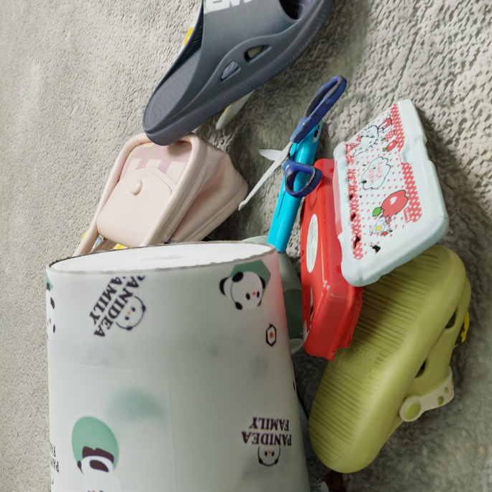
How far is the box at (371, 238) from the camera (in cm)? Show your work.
Opposite edges: (409, 101), (311, 355)
Actual size across the line of sight ~ 21.7 cm
Apparent size = sqrt((409 - 311)**2 + (355 - 101)**2) = 272 px
Focal length ~ 660 px
Distance from the camera = focal length * actual size / apparent size = 660 * 21.7 / 272 = 52.7 cm
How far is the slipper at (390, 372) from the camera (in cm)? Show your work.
Opposite edges: (452, 250), (342, 473)
Actual size across the line of sight ~ 19.4 cm
Apparent size = sqrt((452 - 342)**2 + (473 - 250)**2) = 249 px
Distance from the camera = focal length * actual size / apparent size = 660 * 19.4 / 249 = 51.4 cm
